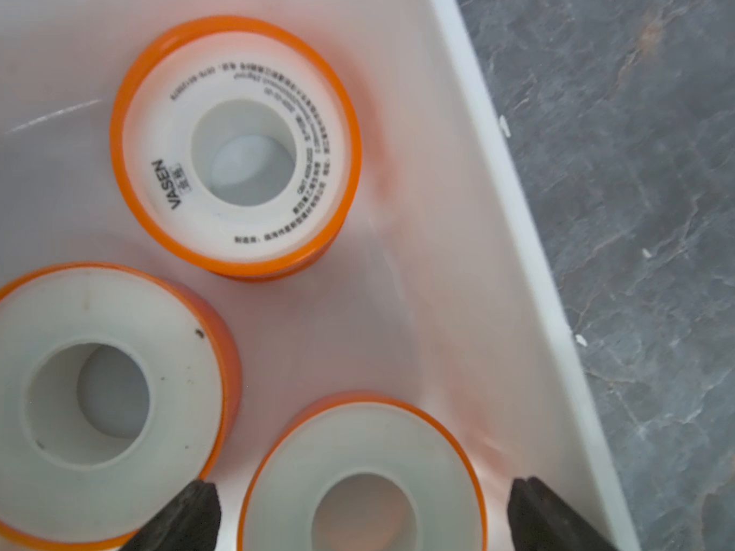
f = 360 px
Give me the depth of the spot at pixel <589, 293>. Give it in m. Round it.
About 0.16 m
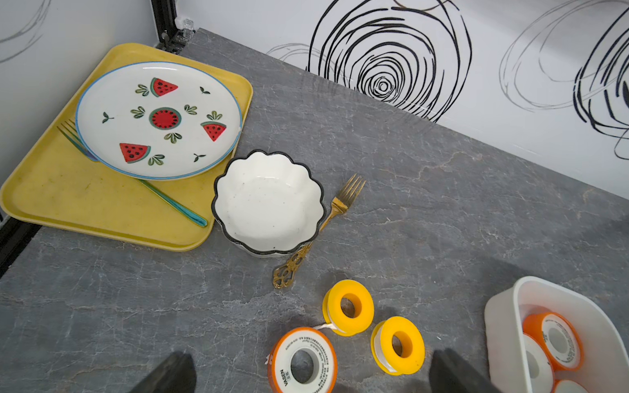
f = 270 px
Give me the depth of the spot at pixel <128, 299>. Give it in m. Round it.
About 0.29 m
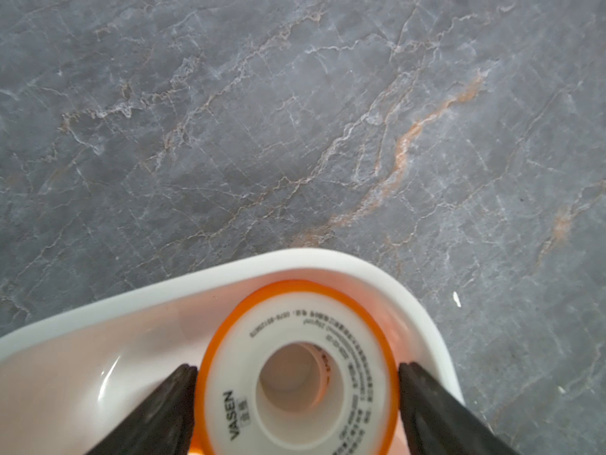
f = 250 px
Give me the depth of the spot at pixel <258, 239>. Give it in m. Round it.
About 0.14 m
